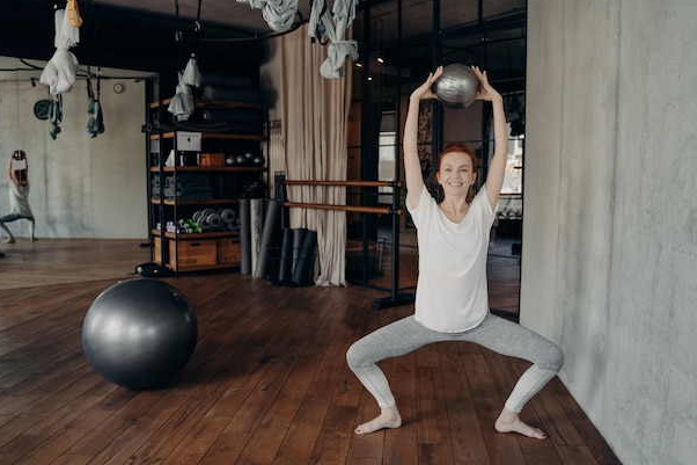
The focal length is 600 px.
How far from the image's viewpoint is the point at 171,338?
3.09 metres

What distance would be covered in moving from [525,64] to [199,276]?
4268 mm

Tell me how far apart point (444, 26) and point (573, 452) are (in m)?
4.19

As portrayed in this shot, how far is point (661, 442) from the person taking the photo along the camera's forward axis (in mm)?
1990

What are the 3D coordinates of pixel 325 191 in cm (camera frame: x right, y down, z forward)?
(-24, -43, 636)

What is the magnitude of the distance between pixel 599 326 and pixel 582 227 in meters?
0.50

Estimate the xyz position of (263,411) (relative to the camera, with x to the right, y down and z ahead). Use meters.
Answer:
(-0.42, 0.87, 2.92)

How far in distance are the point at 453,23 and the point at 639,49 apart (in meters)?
3.50

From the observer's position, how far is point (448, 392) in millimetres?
3178

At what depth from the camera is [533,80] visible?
407 cm

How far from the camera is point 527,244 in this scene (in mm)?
4079

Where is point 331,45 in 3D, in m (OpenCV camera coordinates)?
(-0.11, -1.22, 3.90)

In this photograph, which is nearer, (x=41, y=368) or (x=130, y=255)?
(x=41, y=368)

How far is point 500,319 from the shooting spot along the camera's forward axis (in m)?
2.59

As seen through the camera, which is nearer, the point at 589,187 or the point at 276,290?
the point at 589,187

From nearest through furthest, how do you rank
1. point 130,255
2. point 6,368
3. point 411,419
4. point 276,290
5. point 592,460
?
point 592,460 < point 411,419 < point 6,368 < point 276,290 < point 130,255

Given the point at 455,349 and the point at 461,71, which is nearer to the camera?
the point at 461,71

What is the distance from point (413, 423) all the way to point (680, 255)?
1415 millimetres

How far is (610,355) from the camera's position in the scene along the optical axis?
249 centimetres

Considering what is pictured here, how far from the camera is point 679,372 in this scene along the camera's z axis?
1859mm

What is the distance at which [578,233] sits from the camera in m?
2.95

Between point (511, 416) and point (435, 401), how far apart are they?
19.3 inches

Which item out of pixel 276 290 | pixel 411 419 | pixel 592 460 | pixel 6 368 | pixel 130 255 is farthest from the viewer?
pixel 130 255
